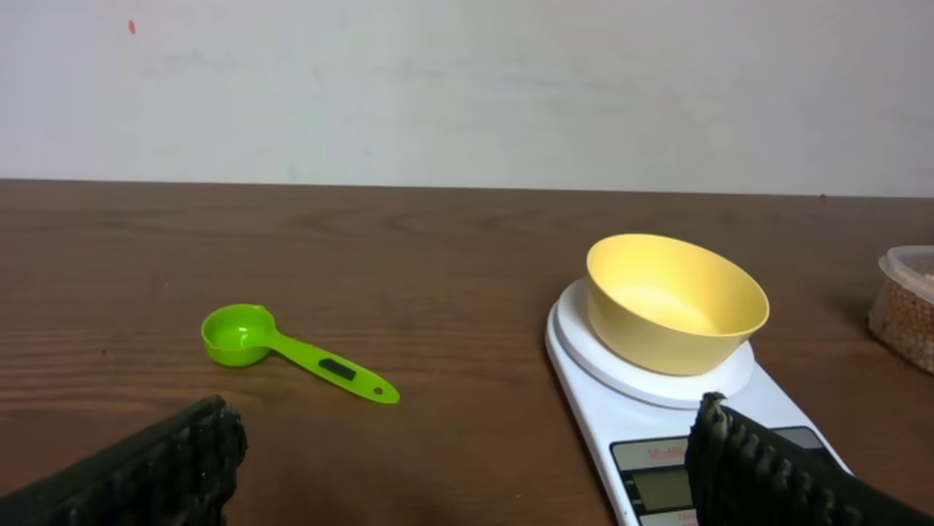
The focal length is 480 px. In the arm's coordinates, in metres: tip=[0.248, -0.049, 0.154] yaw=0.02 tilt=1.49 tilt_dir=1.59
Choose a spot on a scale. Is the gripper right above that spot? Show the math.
Scale: pixel (584, 395)
Where the gripper would land: below the picture
Error right in the picture ≈ 0.085 m
Error up in the picture ≈ 0.150 m
Picture right, in the arm's axes = (cos(yaw), sin(yaw)) = (cos(0.02), sin(0.02)) = (1.000, 0.020)
Picture up, in the arm's axes = (-sin(yaw), cos(yaw)) = (-0.020, 1.000)
Move = error right × picture right + error up × picture up = 0.085 × (1.000, 0.020) + 0.150 × (-0.020, 1.000) = (0.082, 0.152) m
New position = tip + move = (0.248, -0.049) + (0.082, 0.152) = (0.330, 0.103) m
Length of the move = √(0.082² + 0.152²) = 0.173 m
Lined up (within 0.02 m)? 0.173 ≥ 0.02, so no
